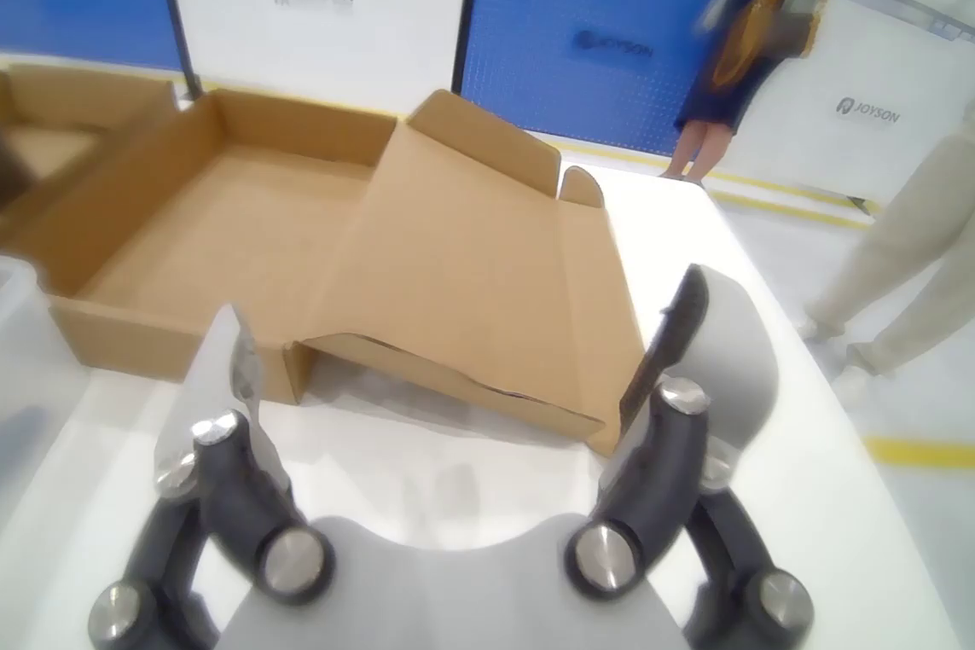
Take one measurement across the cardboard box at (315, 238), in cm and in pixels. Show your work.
Actual span ≈ 49.3 cm
Edges: (62, 197), (627, 289)
Span in pixels = √((627 − 62)² + (289 − 197)²) = 572 px
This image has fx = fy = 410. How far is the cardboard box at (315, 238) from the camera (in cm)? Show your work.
Distance = focal length × actual span / span in pixels = 410 × 49.3 / 572 = 35.3 cm
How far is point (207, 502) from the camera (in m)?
0.07
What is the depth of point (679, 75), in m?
2.09
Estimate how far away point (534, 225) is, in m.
0.44
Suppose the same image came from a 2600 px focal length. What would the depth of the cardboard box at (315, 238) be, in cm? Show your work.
Distance = focal length × actual span / span in pixels = 2600 × 49.3 / 572 = 224.1 cm
